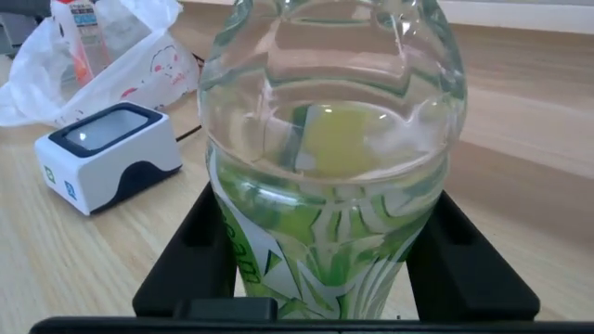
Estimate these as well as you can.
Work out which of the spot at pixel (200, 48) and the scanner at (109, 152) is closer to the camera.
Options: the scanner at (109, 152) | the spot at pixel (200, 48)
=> the scanner at (109, 152)
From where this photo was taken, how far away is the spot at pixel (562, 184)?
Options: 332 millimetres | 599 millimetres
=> 332 millimetres
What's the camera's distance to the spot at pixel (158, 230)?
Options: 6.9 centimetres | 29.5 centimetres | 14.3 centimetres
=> 29.5 centimetres
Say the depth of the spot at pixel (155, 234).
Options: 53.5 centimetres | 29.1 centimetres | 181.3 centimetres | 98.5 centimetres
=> 29.1 centimetres
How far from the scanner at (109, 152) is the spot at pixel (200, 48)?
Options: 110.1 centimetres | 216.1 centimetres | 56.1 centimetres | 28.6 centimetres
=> 56.1 centimetres
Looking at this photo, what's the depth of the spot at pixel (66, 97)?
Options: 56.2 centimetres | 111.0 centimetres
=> 56.2 centimetres
